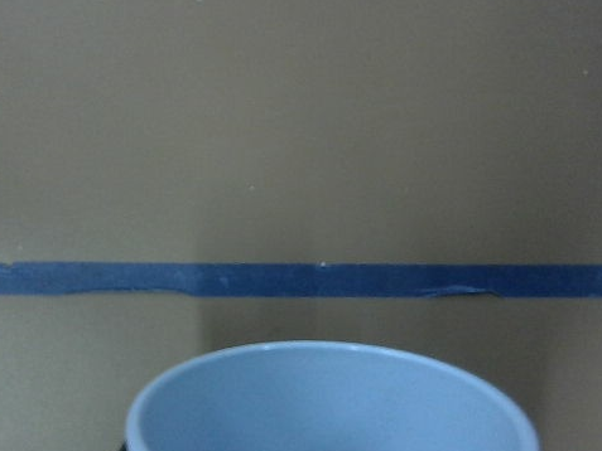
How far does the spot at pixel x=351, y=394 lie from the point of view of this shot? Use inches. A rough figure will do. 6
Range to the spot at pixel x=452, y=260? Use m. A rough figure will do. 0.17
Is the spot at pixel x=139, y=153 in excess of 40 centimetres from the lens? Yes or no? No
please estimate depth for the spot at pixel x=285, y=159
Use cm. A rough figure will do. 17
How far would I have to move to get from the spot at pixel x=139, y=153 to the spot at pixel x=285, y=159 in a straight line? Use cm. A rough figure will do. 4
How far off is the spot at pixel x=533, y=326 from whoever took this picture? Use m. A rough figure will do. 0.18
